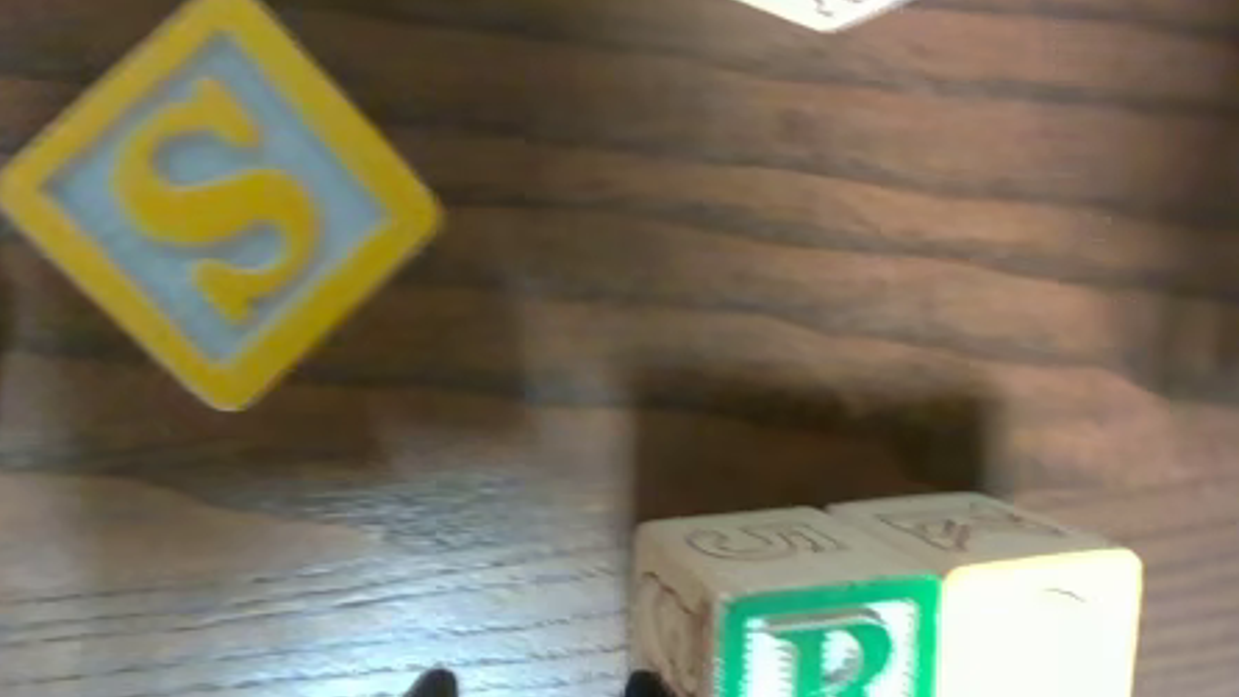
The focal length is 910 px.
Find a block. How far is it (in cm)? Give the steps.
Pixel: (212, 192)
Edges: (105, 78), (332, 327)
Size in pixels = sqrt((332 - 105)^2 + (327 - 78)^2) = 337 px
Real size ≈ 3.0 cm
Depth = focal length * real size / size in pixels = 910 * 3.0 / 337 = 8.1 cm
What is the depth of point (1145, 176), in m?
0.144
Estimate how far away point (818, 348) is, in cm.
13.5
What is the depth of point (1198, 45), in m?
0.142
